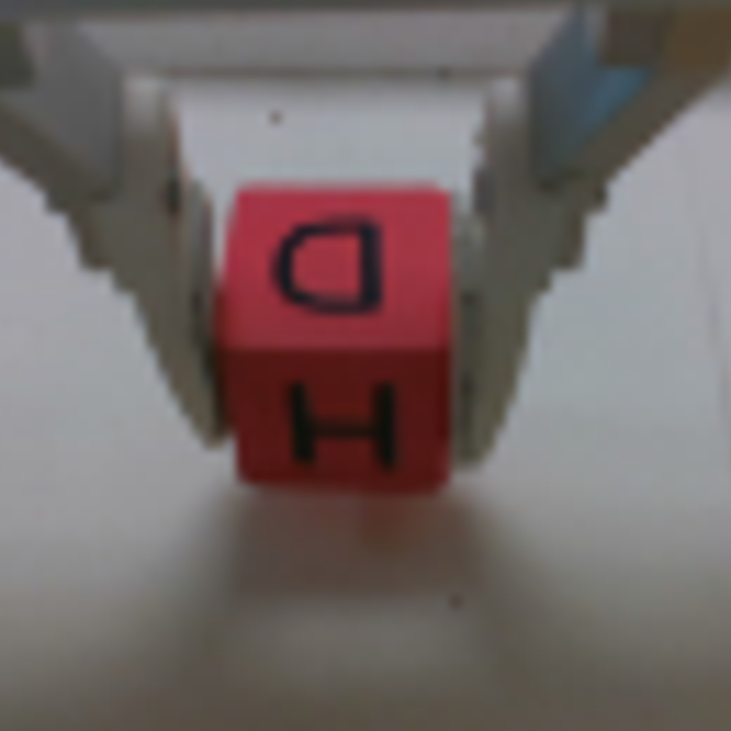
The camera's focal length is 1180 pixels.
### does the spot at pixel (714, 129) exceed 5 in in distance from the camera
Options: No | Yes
Yes

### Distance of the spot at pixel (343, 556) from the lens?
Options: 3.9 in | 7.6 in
7.6 in

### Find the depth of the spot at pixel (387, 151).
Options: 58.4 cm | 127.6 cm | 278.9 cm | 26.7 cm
26.7 cm

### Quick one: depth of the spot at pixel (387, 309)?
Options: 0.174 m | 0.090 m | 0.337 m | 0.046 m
0.174 m

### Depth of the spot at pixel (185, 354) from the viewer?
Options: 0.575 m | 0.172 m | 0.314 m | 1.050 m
0.172 m

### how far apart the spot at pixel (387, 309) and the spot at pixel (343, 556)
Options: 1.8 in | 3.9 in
1.8 in

